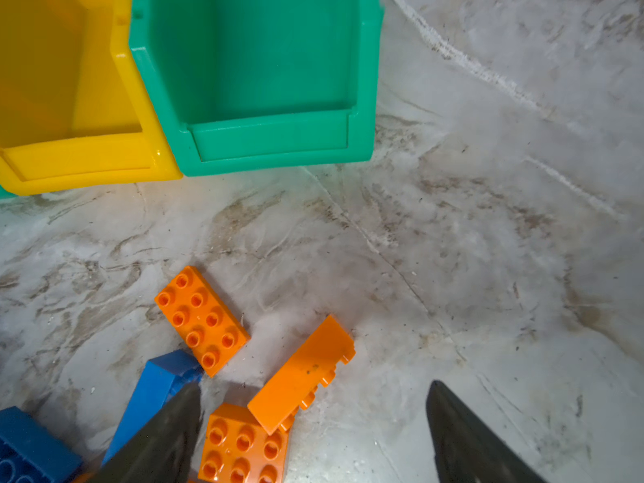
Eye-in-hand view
[request] Would nudging the camera leftward bring the orange brick at <194, 308> closer to the middle of the view?
A. yes
B. no
[reply] A
[request] If a detector's box slid from the blue brick at <12, 454> onto the orange brick at <194, 308> by mistake, did it slide left or right?
A. right
B. left
[reply] A
[request] Suppose you trimmed away the right half of the picture. Would most of the blue brick at <12, 454> remain?
A. no
B. yes
[reply] B
[request] Taking image rows numbered from the top, is the row of the orange brick at <194, 308> minus the row of the blue brick at <12, 454> negative or positive?
A. negative
B. positive
[reply] A
